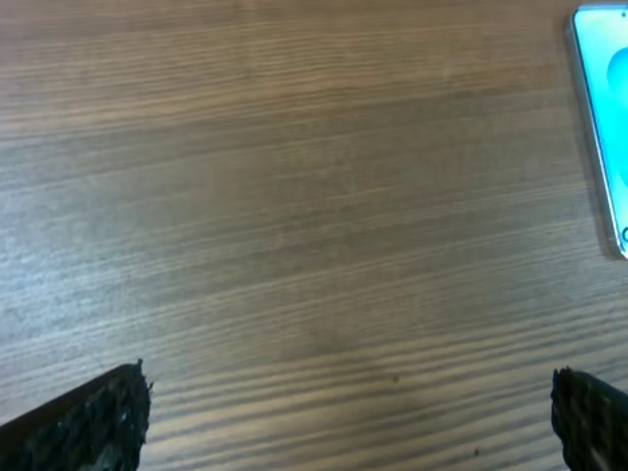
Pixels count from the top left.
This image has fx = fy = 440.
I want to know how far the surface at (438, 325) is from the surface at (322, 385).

approximately 6.3cm

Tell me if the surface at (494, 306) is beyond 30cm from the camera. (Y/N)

N

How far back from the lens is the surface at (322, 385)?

approximately 20.4cm

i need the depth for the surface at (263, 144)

approximately 22.0cm

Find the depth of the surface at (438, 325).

approximately 21.1cm

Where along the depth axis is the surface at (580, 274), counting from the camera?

approximately 21.9cm

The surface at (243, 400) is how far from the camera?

approximately 20.1cm

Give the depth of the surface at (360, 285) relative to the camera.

approximately 21.1cm

